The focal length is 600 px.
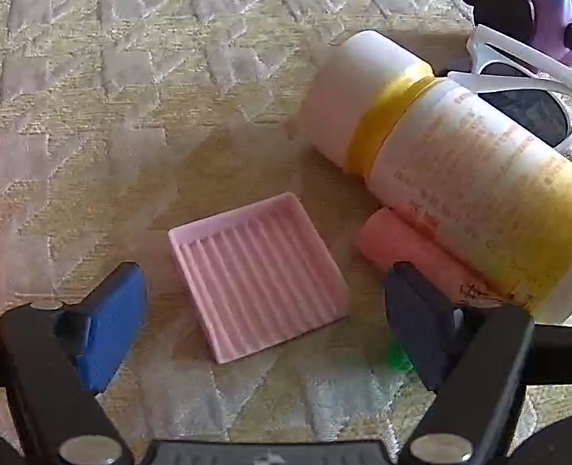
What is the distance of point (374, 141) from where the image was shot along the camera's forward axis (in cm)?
17.3

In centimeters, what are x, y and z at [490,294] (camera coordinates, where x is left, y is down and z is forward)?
(-5.9, 1.9, 16.6)

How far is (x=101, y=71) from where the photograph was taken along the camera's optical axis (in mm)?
225

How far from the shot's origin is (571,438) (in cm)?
6.1

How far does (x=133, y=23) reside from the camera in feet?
0.799

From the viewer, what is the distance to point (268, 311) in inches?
6.86

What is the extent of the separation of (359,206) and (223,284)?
54 mm

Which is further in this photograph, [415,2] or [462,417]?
[415,2]

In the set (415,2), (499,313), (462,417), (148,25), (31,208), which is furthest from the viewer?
(415,2)

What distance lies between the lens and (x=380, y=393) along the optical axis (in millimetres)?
163

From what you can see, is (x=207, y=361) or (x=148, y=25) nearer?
(x=207, y=361)

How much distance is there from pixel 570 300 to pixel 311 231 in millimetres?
81

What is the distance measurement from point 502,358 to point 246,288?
4.05 inches

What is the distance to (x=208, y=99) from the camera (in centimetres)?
22.1

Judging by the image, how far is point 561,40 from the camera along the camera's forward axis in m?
0.213

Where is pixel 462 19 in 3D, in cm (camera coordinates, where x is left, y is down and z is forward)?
(-8.7, -10.0, 26.7)

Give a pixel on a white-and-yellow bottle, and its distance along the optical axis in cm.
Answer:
(466,175), 16.0 cm

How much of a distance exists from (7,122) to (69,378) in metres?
0.159
